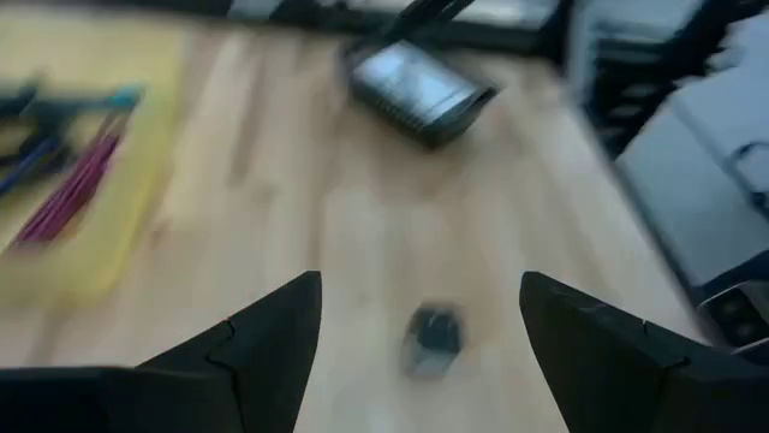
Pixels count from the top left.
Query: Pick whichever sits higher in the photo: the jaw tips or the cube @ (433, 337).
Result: the jaw tips
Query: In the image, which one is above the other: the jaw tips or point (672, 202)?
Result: point (672, 202)
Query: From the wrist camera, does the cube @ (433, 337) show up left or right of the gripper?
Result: right
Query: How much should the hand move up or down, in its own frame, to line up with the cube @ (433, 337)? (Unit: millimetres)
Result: 97 millimeters down
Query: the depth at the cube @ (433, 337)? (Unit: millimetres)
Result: about 243 millimeters
